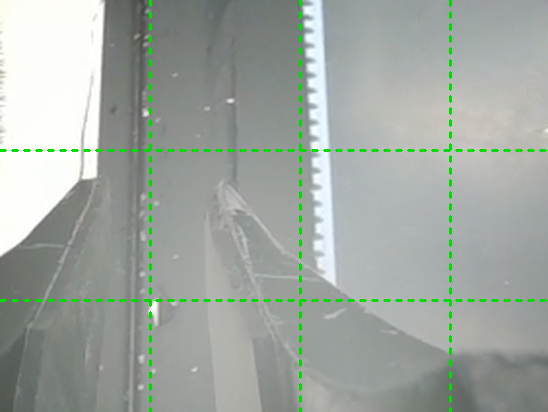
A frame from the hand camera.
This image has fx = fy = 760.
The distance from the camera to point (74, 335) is 10.0cm.
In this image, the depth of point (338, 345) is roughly 7.7cm.
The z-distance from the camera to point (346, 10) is 54.9cm.
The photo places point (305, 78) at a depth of 52.1cm.
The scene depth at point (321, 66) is 53.1cm.
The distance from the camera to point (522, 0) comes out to 62.0cm.
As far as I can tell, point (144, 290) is 45.6cm from the camera.
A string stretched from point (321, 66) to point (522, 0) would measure 19.6cm.
